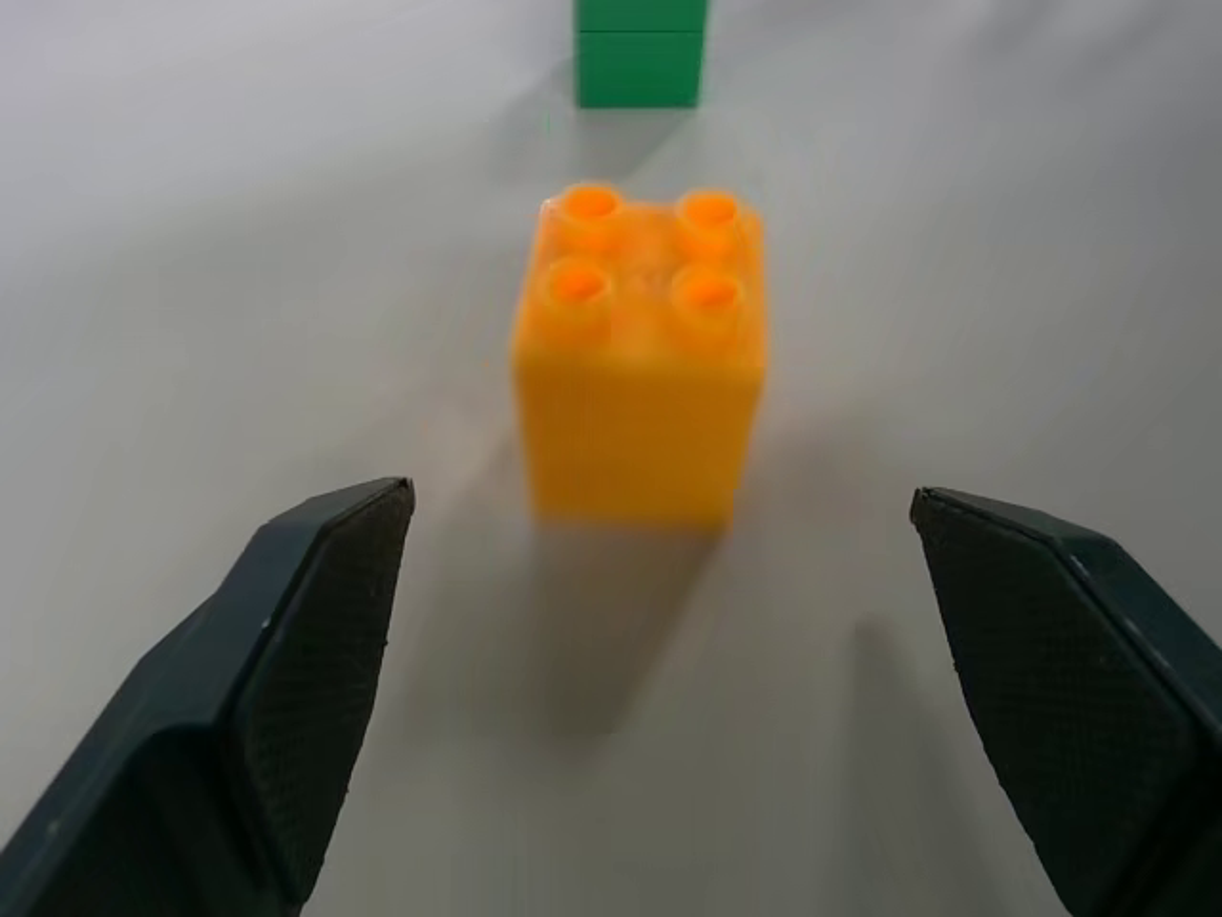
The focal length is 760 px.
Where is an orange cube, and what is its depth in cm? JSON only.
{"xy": [644, 352], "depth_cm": 9.7}
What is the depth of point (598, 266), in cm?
10.4
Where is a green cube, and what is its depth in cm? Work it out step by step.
Location: (640, 54)
Edges: (575, 54), (701, 54)
Span in pixels = 701 - 575 = 126 px
Real span ≈ 3.2 cm
Depth = focal length × real span / span in pixels = 760 × 3.2 / 126 = 19.3 cm
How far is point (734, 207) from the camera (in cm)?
11.0
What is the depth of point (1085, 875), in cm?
6.6
